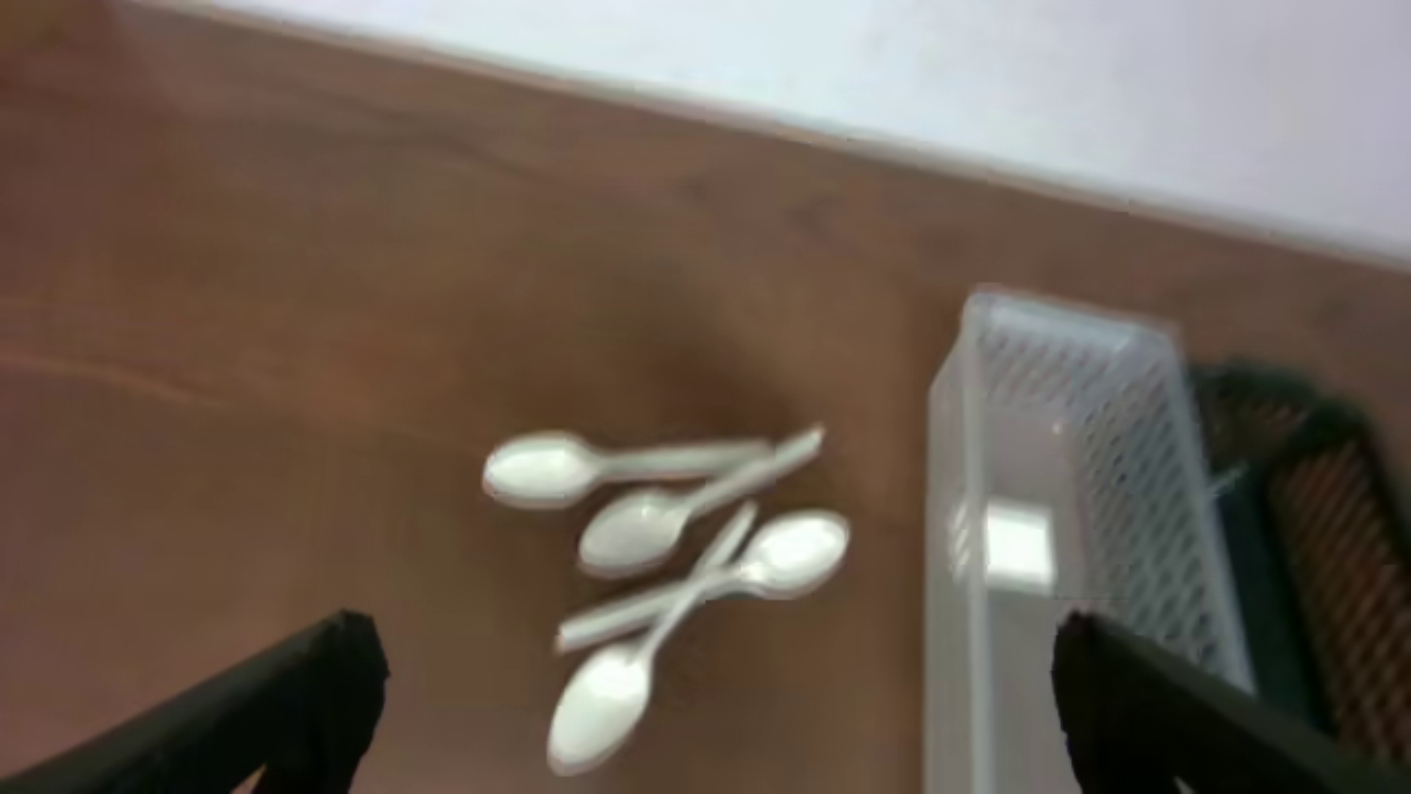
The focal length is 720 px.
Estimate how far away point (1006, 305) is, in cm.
41.7
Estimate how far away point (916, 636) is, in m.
0.403
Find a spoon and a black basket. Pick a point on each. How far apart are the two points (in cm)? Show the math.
Spoon: pixel (545, 466), depth ~ 41.5 cm
Black basket: pixel (1310, 506), depth ~ 42.7 cm
Difference across the image ~ 45.8 cm
Depth difference = 42.7 - 41.5 = 1.2 cm
Distance = sqrt(difference across the image**2 + depth difference**2) = sqrt(45.8**2 + 1.2**2) = 45.8 cm
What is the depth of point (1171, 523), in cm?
37.9
